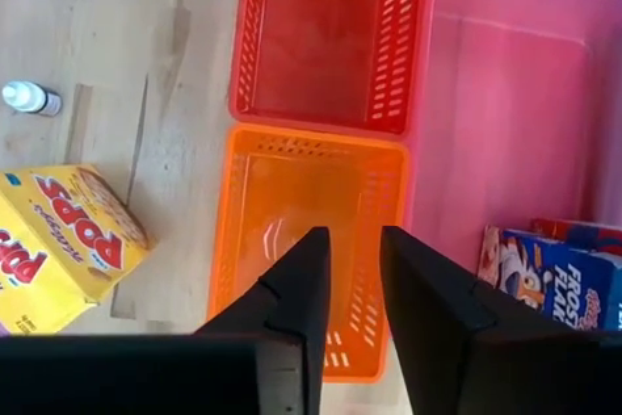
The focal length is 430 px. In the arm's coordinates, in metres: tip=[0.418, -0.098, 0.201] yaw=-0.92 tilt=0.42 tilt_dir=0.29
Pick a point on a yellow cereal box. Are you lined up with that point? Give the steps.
Yellow cereal box: pixel (29, 239)
Going straight down, the gripper lands at: (294, 211)
Error right in the picture ~ -0.119 m
Error up in the picture ~ -0.006 m
Picture right, in the arm's axes = (cos(yaw), sin(yaw)) = (cos(-0.92), sin(-0.92)) = (0.606, -0.796)
Picture up, in the arm's axes = (-sin(yaw), cos(yaw)) = (0.796, 0.606)
Move = error right * picture right + error up * picture up = -0.119 * (0.606, -0.796) + (-0.006) * (0.796, 0.606) = (-0.077, 0.091) m
Goal = tip + move = (0.418, -0.098) + (-0.077, 0.091) = (0.341, -0.007) m
Distance to move = sqrt((-0.077)**2 + 0.091**2) = 0.119 m
Lined up (within 0.02 m)? 0.119 >= 0.02, so no
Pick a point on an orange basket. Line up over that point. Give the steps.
Orange basket: pixel (306, 179)
Going straight down, the gripper lands at: (294, 211)
Error right in the picture ~ 0.008 m
Error up in the picture ~ 0.023 m
Picture right, in the arm's axes = (cos(yaw), sin(yaw)) = (cos(-0.92), sin(-0.92)) = (0.606, -0.796)
Picture up, in the arm's axes = (-sin(yaw), cos(yaw)) = (0.796, 0.606)
Move = error right * picture right + error up * picture up = 0.008 * (0.606, -0.796) + 0.023 * (0.796, 0.606) = (0.023, 0.008) m
Goal = tip + move = (0.418, -0.098) + (0.023, 0.008) = (0.441, -0.090) m
Distance to move = sqrt(0.023**2 + 0.008**2) = 0.024 m
Lined up to begin with (within 0.02 m)? 0.024 >= 0.02, so no
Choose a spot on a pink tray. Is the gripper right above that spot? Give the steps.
Pink tray: pixel (539, 138)
Going straight down, the gripper lands at: (294, 211)
Error right in the picture ~ 0.201 m
Error up in the picture ~ 0.059 m
Picture right, in the arm's axes = (cos(yaw), sin(yaw)) = (cos(-0.92), sin(-0.92)) = (0.606, -0.796)
Picture up, in the arm's axes = (-sin(yaw), cos(yaw)) = (0.796, 0.606)
Move = error right * picture right + error up * picture up = 0.201 * (0.606, -0.796) + 0.059 * (0.796, 0.606) = (0.169, -0.124) m
Goal = tip + move = (0.418, -0.098) + (0.169, -0.124) = (0.587, -0.222) m
Distance to move = sqrt(0.169**2 + (-0.124)**2) = 0.210 m
Lined up (within 0.02 m)? 0.210 >= 0.02, so no
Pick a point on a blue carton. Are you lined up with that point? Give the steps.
Blue carton: pixel (597, 290)
Going straight down, the gripper lands at: (294, 211)
Error right in the picture ~ 0.157 m
Error up in the picture ~ -0.039 m
Picture right, in the arm's axes = (cos(yaw), sin(yaw)) = (cos(-0.92), sin(-0.92)) = (0.606, -0.796)
Picture up, in the arm's axes = (-sin(yaw), cos(yaw)) = (0.796, 0.606)
Move = error right * picture right + error up * picture up = 0.157 * (0.606, -0.796) + (-0.039) * (0.796, 0.606) = (0.064, -0.149) m
Goal = tip + move = (0.418, -0.098) + (0.064, -0.149) = (0.482, -0.247) m
Distance to move = sqrt(0.064**2 + (-0.149)**2) = 0.162 m
Lined up (within 0.02 m)? 0.162 >= 0.02, so no
